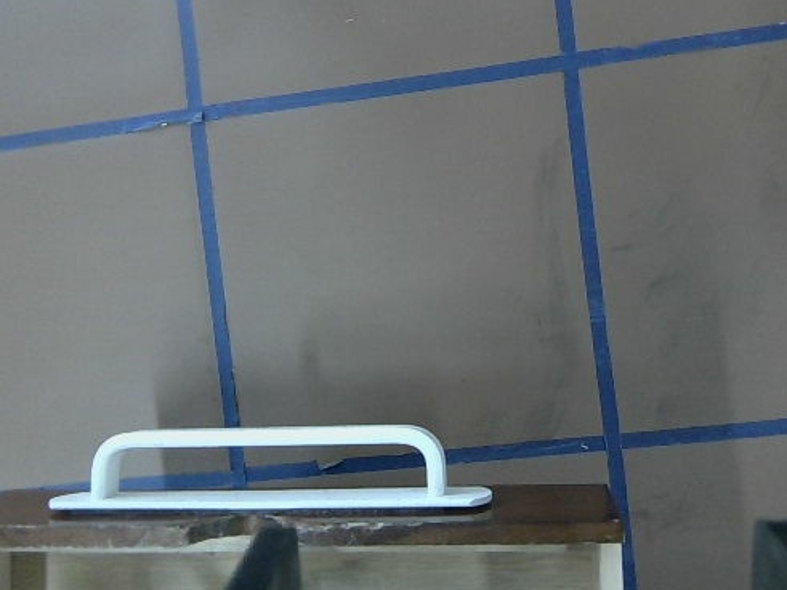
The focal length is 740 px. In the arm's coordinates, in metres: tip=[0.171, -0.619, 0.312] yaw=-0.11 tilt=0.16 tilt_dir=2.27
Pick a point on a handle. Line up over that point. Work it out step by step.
Handle: pixel (409, 435)
Going straight down, the gripper lands at: (544, 367)
Offset right in the image ≈ -0.058 m
Offset up in the image ≈ -0.013 m
Image right, in the arm's axes = (cos(yaw), sin(yaw)) = (cos(-0.11), sin(-0.11)) = (0.994, -0.110)
Image up, in the arm's axes = (-sin(yaw), cos(yaw)) = (0.110, 0.994)
Move = offset right × image right + offset up × image up = -0.058 × (0.994, -0.110) + (-0.013) × (0.110, 0.994) = (-0.059, -0.007) m
New position = tip + move = (0.171, -0.619) + (-0.059, -0.007) = (0.112, -0.626) m
Length of the move = √((-0.059)² + (-0.007)²) = 0.059 m
Lined up before moving (within 0.02 m)? 0.059 ≥ 0.02, so no
